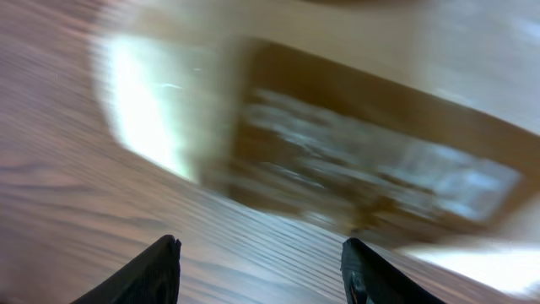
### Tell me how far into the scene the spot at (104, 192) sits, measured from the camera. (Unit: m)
0.14 metres

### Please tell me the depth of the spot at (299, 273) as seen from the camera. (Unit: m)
0.13 metres

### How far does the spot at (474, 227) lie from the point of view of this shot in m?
0.09 metres

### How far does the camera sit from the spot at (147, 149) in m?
0.12 metres

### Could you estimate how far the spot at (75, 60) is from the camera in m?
0.11 metres

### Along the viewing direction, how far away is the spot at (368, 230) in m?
0.11 metres

